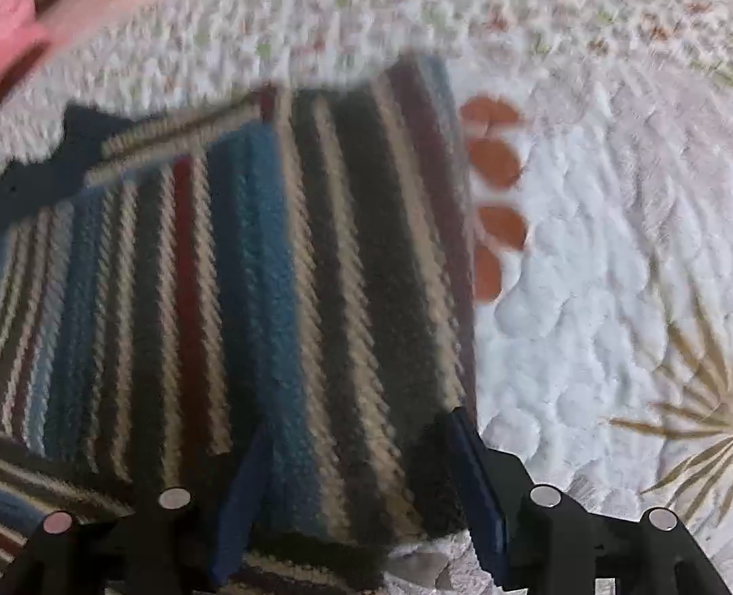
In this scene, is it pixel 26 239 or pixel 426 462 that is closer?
pixel 426 462

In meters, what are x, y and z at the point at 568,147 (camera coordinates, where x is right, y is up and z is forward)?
(0.086, 0.064, 0.154)

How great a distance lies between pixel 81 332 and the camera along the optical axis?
0.574 feet

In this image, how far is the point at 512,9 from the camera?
18.1cm

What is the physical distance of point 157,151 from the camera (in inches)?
7.47

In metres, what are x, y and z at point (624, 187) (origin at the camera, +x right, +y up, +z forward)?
(0.108, 0.047, 0.145)

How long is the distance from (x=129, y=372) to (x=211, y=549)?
0.126 m

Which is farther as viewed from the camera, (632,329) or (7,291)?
(7,291)

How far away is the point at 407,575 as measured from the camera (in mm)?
135

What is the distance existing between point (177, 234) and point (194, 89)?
4.32 inches

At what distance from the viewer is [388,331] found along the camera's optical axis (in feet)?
0.463

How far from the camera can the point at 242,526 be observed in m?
0.082

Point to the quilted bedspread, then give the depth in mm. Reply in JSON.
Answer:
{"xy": [664, 256], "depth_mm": 136}

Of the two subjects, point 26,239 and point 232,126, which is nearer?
point 232,126

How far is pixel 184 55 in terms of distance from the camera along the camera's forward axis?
0.228 metres

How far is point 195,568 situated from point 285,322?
0.326ft

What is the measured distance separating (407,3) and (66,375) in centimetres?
27.7

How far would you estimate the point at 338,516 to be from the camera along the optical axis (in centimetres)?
12.8
